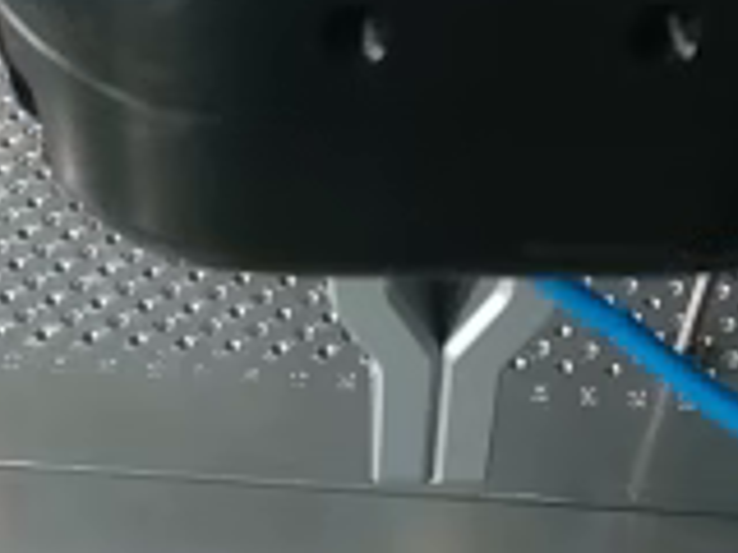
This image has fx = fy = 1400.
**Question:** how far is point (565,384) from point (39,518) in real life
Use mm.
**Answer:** Close to 219 mm.

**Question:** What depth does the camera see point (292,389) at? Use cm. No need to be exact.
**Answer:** Close to 57 cm.

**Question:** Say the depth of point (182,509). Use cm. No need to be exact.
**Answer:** Roughly 53 cm.

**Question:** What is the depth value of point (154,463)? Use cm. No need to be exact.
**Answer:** It's 54 cm away.

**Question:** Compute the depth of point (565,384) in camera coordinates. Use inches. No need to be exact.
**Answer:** Somewhere near 23 in.

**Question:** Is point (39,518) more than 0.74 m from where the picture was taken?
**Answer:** No

